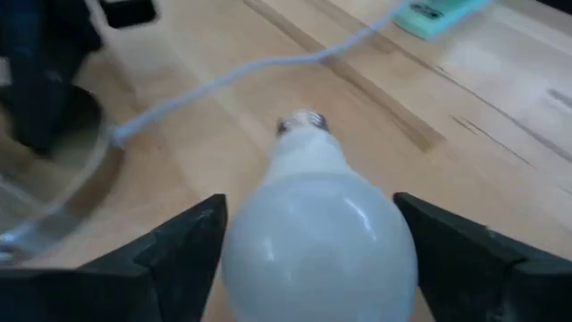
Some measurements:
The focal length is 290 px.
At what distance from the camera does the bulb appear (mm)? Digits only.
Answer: 71
